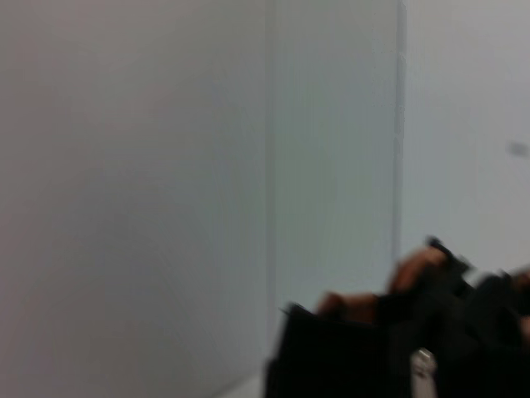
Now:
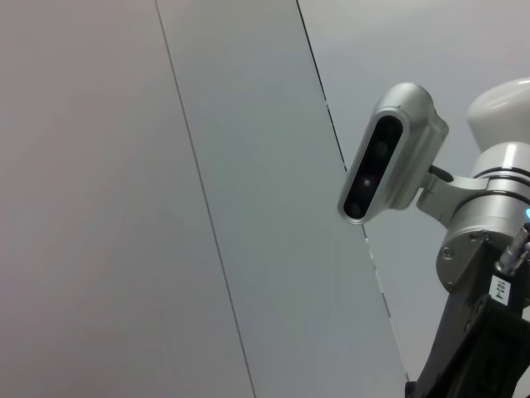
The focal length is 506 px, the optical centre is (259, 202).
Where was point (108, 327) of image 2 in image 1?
[165, 144]
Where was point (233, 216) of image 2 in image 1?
[286, 71]
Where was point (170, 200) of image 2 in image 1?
[234, 39]
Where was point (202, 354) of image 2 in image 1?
[237, 190]
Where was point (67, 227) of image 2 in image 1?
[141, 40]
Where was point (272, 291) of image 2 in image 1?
[305, 152]
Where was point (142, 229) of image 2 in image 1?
[205, 61]
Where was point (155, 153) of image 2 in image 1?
out of view
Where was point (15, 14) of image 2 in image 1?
out of view
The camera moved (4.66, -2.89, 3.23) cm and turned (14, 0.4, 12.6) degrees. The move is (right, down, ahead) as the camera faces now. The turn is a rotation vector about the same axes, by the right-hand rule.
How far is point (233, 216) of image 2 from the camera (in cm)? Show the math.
Match in image 1: (286, 71)
Lens distortion: small
Without the rotation = (286, 71) rotated by (-14, -0.4, -12.6) degrees = (267, 194)
Disparity in x = 267 - 233 = 34 px
Pixels from centre = 267 - 259 = 8 px
Depth = (focal length × move right - pixels from centre × move ahead) / disparity = (506 × 4.66 - 8 × 3.23) / 34 = (2357.96 - 25.84) / 34 = 2332.12 / 34 = 68.6 cm
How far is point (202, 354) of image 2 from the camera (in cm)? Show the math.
Match in image 1: (237, 190)
Lens distortion: small
Without the rotation = (237, 190) rotated by (-14, -0.4, -12.6) degrees = (245, 320)
Disparity in x = 245 - 202 = 43 px
Pixels from centre = 245 - 259 = -14 px
Depth = (focal length × move right - pixels from centre × move ahead) / disparity = (506 × 4.66 - (-14) × 3.23) / 43 = (2357.96 - (-45.22)) / 43 = 2403.18 / 43 = 55.9 cm
